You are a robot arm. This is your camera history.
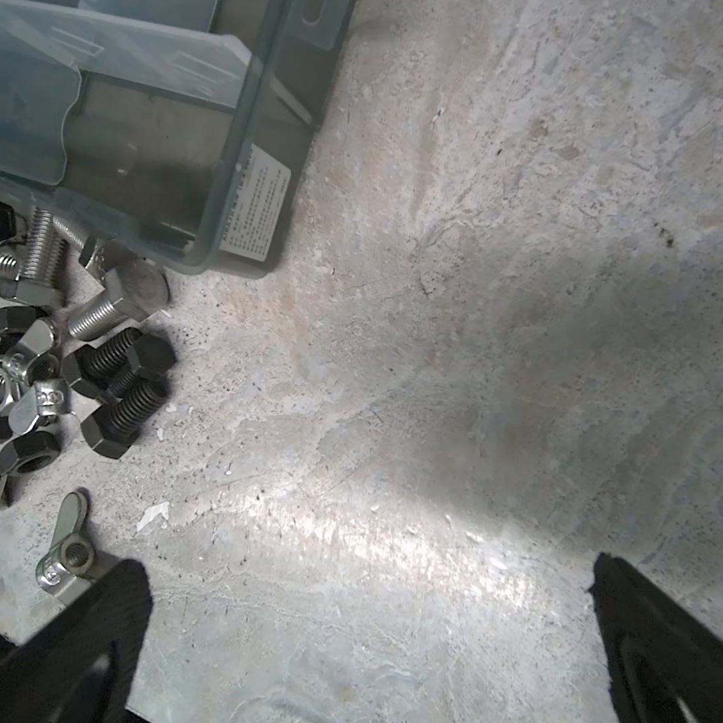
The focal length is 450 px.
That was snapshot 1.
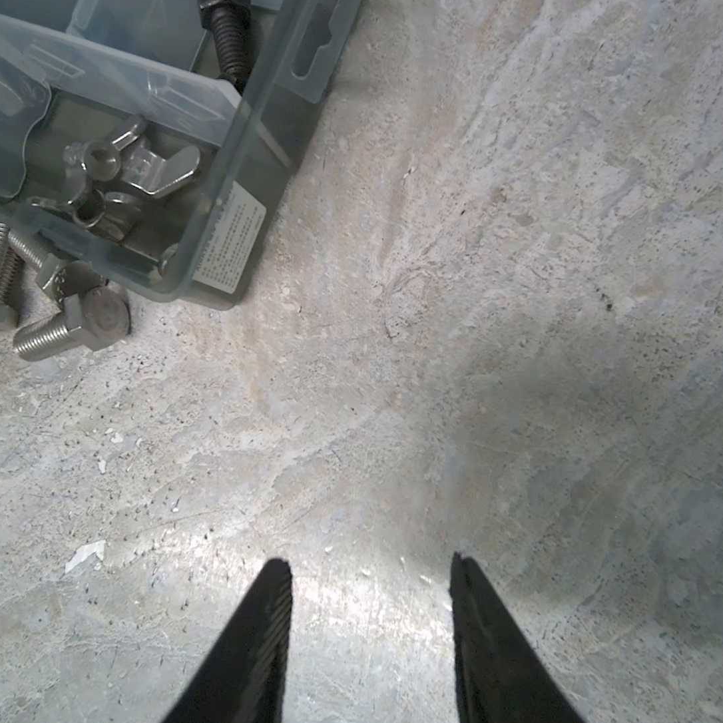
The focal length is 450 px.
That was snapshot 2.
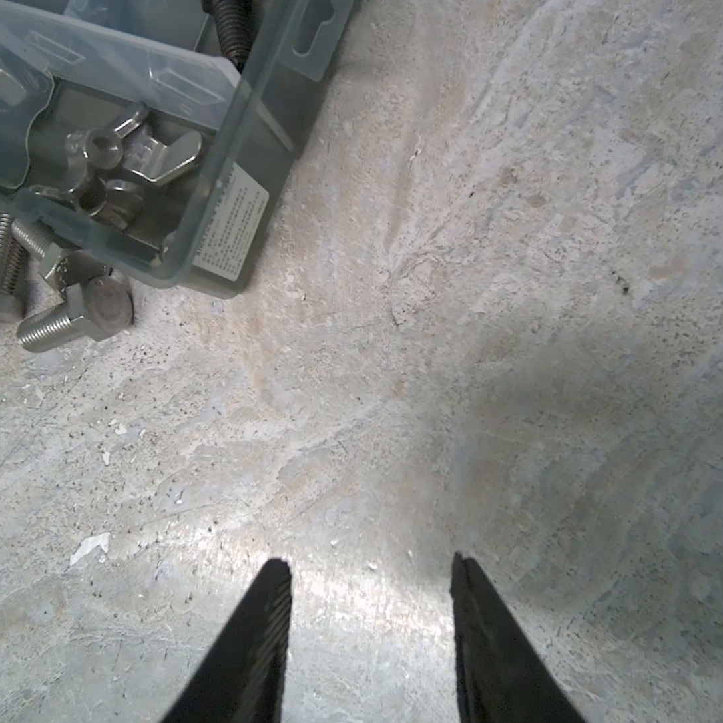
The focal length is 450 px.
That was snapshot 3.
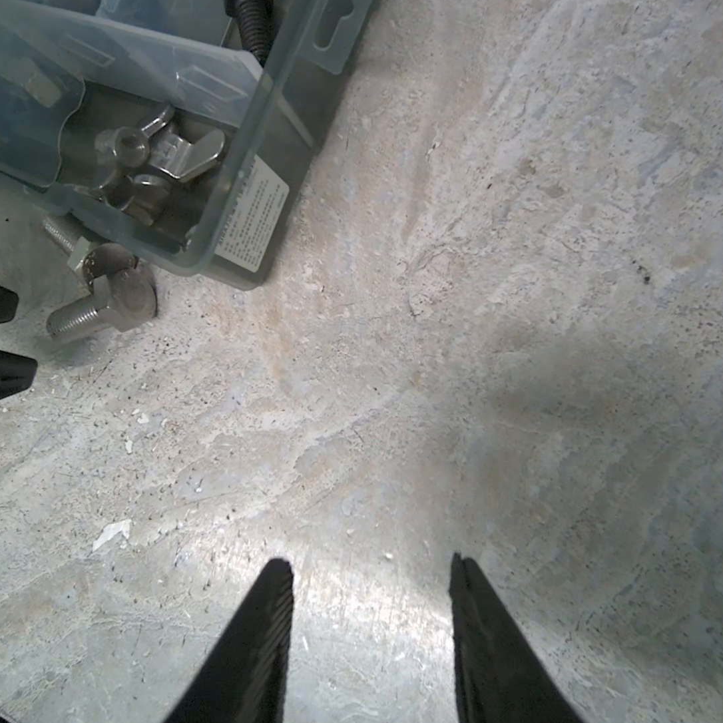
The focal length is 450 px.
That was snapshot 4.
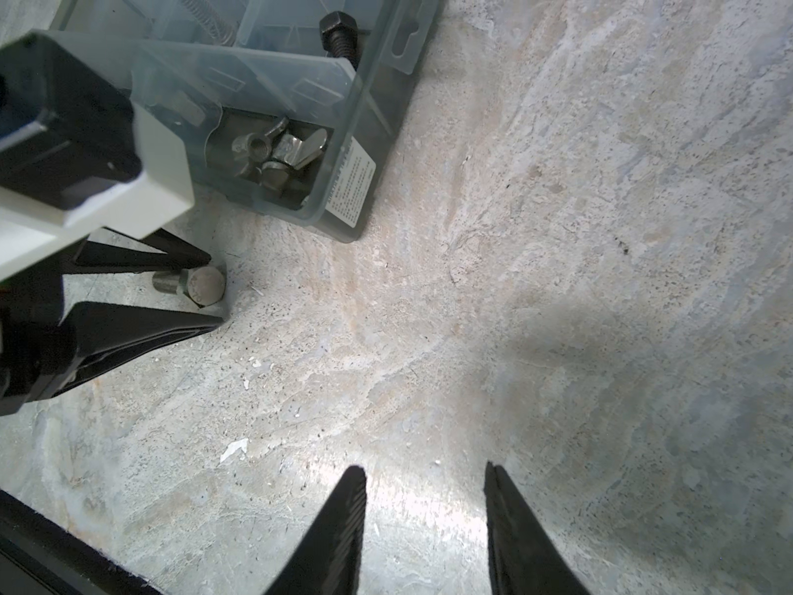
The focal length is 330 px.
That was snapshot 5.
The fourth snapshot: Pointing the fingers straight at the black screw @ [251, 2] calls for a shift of 4.6 centimeters left and 11.8 centimeters up.
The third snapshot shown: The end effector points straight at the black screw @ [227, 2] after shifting 5.5 centimeters left and 11.7 centimeters up.
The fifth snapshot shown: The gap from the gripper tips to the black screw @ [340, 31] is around 22.6 centimeters.
